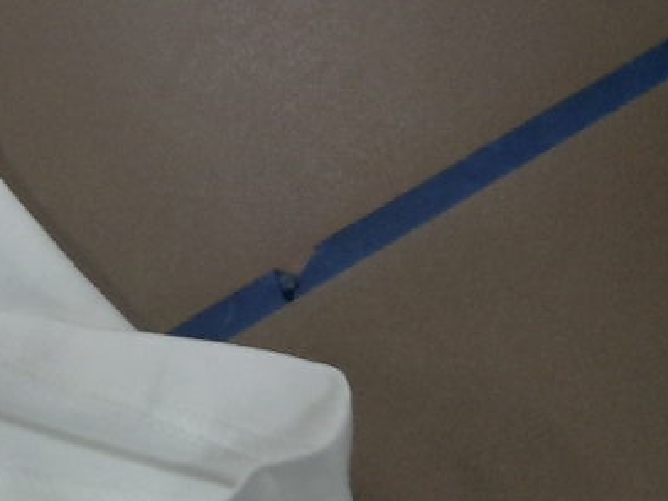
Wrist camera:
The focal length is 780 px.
From the camera's point of view, which is nearer: the point at (555, 51) or the point at (323, 400)?
Answer: the point at (323, 400)
Which of the point at (567, 476) or the point at (208, 88) is the shorter distance from the camera?
Answer: the point at (567, 476)
Could you tell me how far apart the point at (555, 51) and the point at (567, 476) really are?
Answer: 115 millimetres
Given the point at (53, 39) and the point at (321, 323), return the one farther from the camera.
Answer: the point at (53, 39)
Please determine how far apart the point at (321, 323) and the point at (323, 400) are.
Answer: 22 millimetres
For this image, determine the depth of the point at (16, 201).
Answer: 207 millimetres
Estimate the true distance between the point at (16, 201) and the point at (208, 88).
Answer: 62 millimetres
